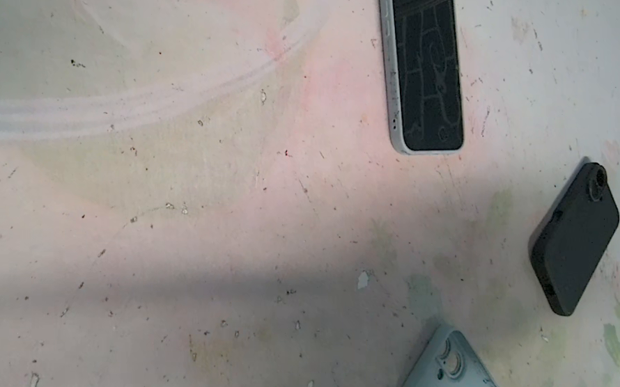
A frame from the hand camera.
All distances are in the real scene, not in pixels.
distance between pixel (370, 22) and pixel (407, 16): 0.032 m.
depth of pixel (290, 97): 0.303 m.
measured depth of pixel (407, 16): 0.367 m.
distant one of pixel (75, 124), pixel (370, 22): Pixel (370, 22).
